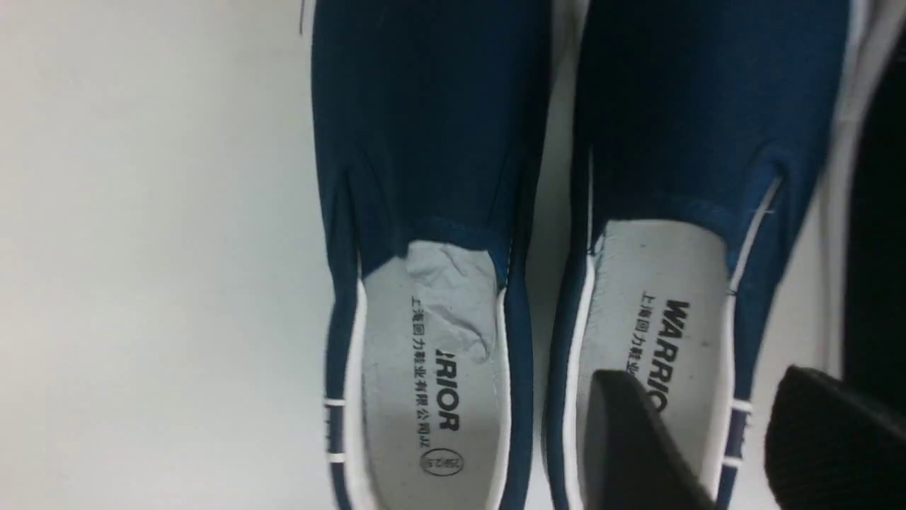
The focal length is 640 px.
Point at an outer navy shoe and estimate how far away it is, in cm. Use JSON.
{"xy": [709, 73], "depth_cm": 18.5}
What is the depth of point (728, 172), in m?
0.18
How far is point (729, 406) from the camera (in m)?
0.20
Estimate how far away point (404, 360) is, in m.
0.26
